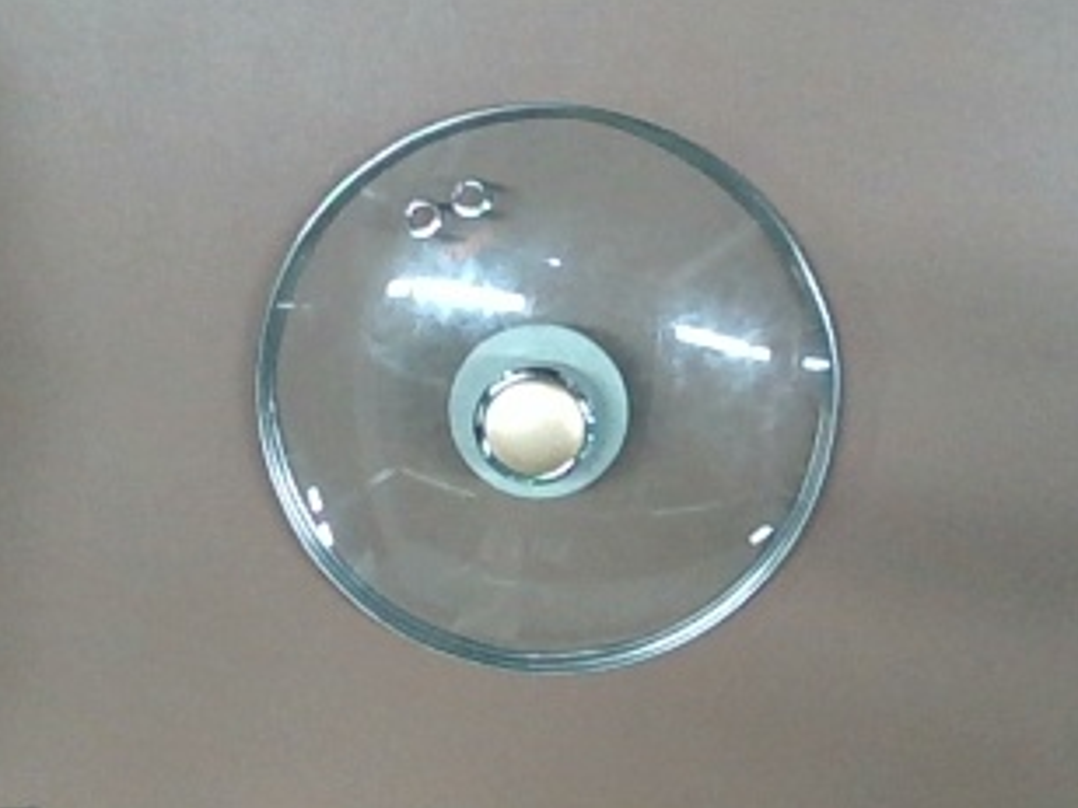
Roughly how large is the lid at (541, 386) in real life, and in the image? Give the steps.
Real size ≈ 24.1 cm
Opposite edges: (260, 386), (838, 386)
Apparent size = 838 - 260 = 578 px
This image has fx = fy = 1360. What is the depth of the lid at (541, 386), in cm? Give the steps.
Distance = focal length × real size / apparent size = 1360 × 24.1 / 578 = 56.7 cm
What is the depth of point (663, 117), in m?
0.545
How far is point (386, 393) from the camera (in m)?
0.572
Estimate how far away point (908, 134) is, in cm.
54.2
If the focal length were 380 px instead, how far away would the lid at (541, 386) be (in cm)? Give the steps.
Distance = focal length × real size / apparent size = 380 × 24.1 / 578 = 15.8 cm
